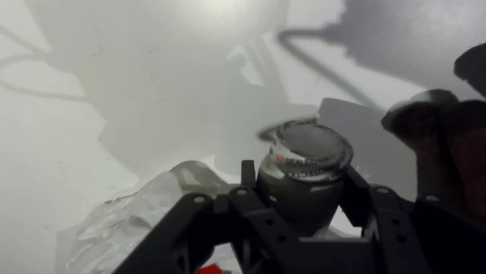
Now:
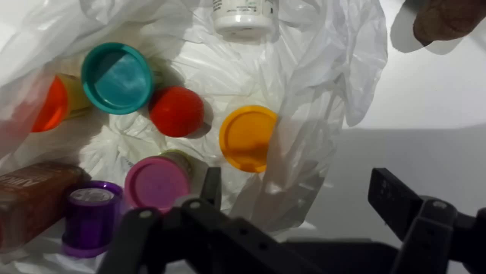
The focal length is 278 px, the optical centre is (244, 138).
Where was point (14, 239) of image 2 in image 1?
out of view
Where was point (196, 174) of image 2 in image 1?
out of view
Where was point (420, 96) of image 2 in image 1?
out of view
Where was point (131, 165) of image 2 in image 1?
out of view
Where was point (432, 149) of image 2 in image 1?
out of view
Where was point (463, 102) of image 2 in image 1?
out of view
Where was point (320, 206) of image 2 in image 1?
out of view
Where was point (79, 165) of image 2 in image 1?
out of view
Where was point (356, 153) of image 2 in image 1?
out of view
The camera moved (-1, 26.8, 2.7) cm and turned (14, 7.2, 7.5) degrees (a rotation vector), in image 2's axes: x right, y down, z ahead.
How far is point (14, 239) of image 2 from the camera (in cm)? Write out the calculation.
Match in image 1: out of view, so can't triangulate
Depth ≈ 19.6 cm
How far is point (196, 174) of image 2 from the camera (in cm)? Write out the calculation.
Match in image 1: out of view, so can't triangulate
Depth ≈ 26.2 cm
